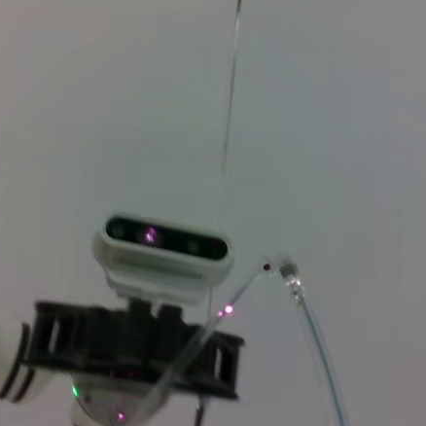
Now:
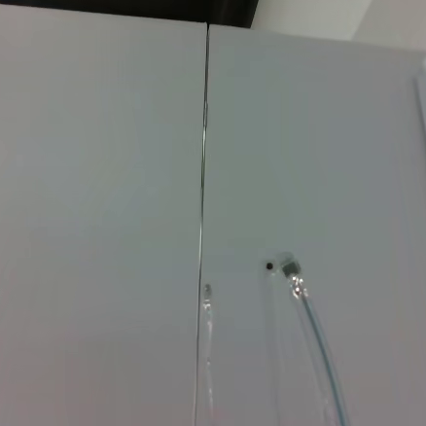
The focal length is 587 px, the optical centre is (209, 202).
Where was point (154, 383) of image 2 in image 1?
[178, 170]
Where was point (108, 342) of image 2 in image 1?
[135, 128]
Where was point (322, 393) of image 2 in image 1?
[342, 191]
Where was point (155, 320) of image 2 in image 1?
[182, 109]
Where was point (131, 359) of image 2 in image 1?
[157, 146]
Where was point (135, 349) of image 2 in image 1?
[161, 137]
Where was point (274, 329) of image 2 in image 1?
[302, 127]
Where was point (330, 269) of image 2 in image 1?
[370, 68]
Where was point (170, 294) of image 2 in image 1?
[199, 84]
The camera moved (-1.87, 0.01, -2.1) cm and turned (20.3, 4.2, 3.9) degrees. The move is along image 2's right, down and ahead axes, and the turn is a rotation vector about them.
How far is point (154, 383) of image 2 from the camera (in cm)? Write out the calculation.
In image 1: (178, 170)
Lens distortion: small
Without the rotation = (178, 170) rotated by (-20.3, -4.2, -3.9) degrees = (137, 388)
Parallax in x = 137 - 154 = -17 px
Pixels from centre = 137 - 209 = -72 px
Depth = (focal length × move right - pixels from centre × move ahead) / parallax = (587 × (-1.87) - (-72) × (-2.1)) / (-17) = (-1097.69 - 151.2) / (-17) = -1248.89 / (-17) = 73.5 cm
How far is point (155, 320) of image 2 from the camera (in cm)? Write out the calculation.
In image 1: (182, 109)
Lens distortion: small
Without the rotation = (182, 109) rotated by (-20.3, -4.2, -3.9) degrees = (139, 323)
Parallax in x = 139 - 155 = -16 px
Pixels from centre = 139 - 209 = -70 px
Depth = (focal length × move right - pixels from centre × move ahead) / parallax = (587 × (-1.87) - (-70) × (-2.1)) / (-16) = (-1097.69 - 147) / (-16) = -1244.69 / (-16) = 77.8 cm
